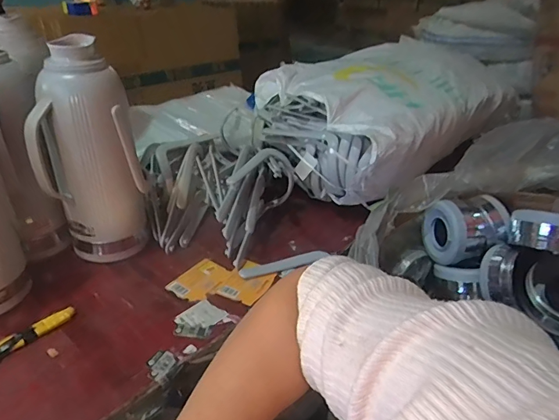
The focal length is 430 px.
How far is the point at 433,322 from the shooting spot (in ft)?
0.831

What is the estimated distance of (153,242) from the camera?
0.817 metres

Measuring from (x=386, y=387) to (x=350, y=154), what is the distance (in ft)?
2.059

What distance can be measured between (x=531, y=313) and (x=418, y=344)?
625mm

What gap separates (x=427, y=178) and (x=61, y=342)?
0.722 meters

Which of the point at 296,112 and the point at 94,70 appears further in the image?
the point at 296,112

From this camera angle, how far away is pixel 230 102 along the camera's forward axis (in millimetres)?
1411

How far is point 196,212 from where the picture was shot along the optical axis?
0.858 metres

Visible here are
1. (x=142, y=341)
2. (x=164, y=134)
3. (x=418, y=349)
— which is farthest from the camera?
(x=164, y=134)

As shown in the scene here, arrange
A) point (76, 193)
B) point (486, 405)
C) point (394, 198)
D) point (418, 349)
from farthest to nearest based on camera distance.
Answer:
point (394, 198), point (76, 193), point (418, 349), point (486, 405)

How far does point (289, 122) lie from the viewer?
92.6cm

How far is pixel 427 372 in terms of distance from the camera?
23.0 centimetres

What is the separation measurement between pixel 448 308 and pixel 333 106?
676mm

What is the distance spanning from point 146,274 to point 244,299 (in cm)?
18.7

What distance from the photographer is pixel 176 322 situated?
64.5cm

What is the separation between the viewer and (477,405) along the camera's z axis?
0.202 meters

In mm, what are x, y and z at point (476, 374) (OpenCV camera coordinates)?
(99, 82, 213)

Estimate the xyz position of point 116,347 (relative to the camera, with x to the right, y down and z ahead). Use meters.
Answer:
(-0.229, 0.193, 0.599)

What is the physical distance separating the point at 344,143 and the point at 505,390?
2.217ft

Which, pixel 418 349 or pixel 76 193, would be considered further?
pixel 76 193

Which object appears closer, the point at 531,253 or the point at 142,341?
the point at 142,341

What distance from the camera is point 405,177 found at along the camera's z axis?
88.4cm

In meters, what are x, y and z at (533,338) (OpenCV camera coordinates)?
(0.141, 0.071, 0.238)
